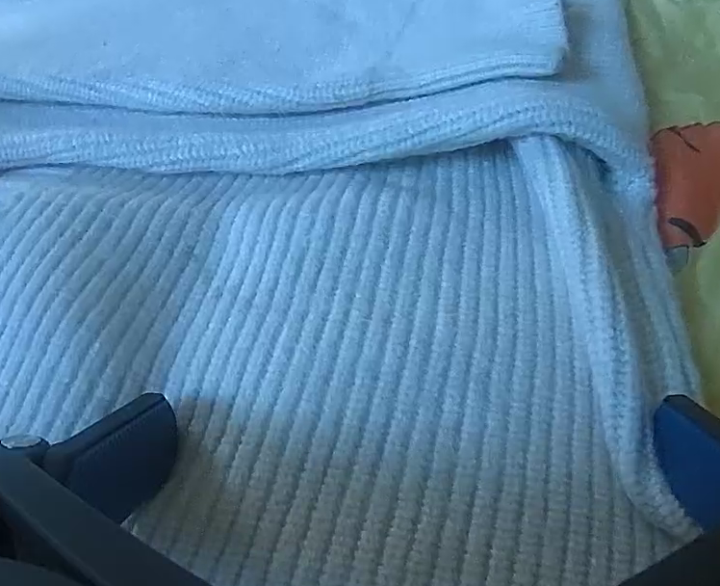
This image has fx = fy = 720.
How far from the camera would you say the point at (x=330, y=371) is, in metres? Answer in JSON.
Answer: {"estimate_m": 0.150}
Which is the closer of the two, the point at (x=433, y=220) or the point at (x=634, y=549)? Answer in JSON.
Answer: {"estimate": "point at (x=634, y=549)"}
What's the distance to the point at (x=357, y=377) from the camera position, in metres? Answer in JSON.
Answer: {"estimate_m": 0.149}
